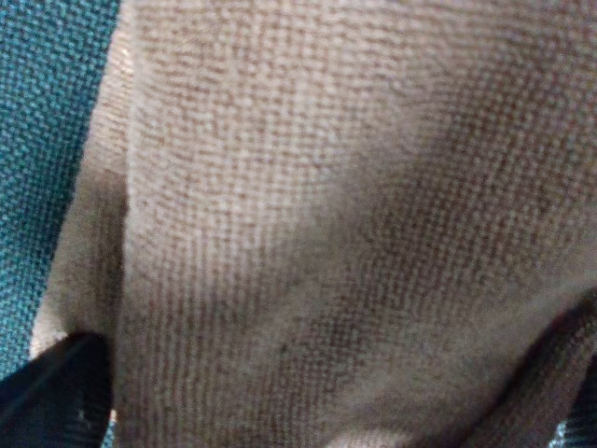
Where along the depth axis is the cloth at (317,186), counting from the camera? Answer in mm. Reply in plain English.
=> Seen from the camera, the cloth at (317,186) lies at a depth of 74 millimetres.
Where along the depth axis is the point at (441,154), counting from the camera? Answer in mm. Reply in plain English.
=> Seen from the camera, the point at (441,154) lies at a depth of 76 millimetres.
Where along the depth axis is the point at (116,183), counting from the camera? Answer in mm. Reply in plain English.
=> Seen from the camera, the point at (116,183) lies at a depth of 91 millimetres.
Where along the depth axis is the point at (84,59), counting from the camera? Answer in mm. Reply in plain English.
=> Seen from the camera, the point at (84,59) lies at a depth of 91 millimetres.
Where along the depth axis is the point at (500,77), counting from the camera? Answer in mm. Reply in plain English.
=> Seen from the camera, the point at (500,77) lies at a depth of 71 millimetres.
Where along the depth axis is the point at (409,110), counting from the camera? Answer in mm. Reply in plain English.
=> Seen from the camera, the point at (409,110) lies at a depth of 73 millimetres.
